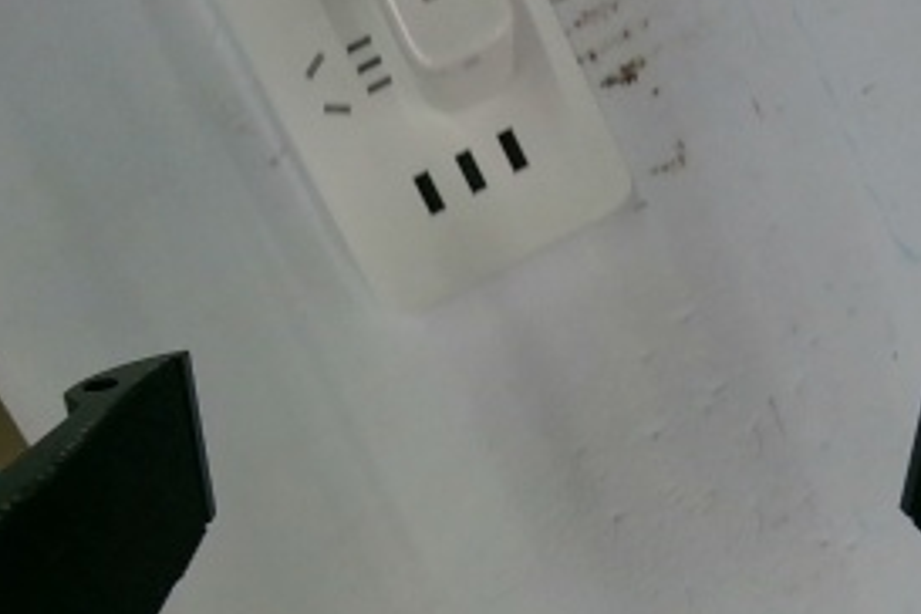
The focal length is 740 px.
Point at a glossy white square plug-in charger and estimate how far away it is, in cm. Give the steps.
Pixel: (416, 65)
Edge pixels: (299, 149), (553, 15)
Apparent size = √((553 − 299)² + (149 − 15)²) = 287 px
Physical size ≈ 8.4 cm
Distance from the camera = focal length × physical size / apparent size = 740 × 8.4 / 287 = 21.7 cm
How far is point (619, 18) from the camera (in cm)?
24.2
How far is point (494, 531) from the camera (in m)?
0.263
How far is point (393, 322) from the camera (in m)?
0.251
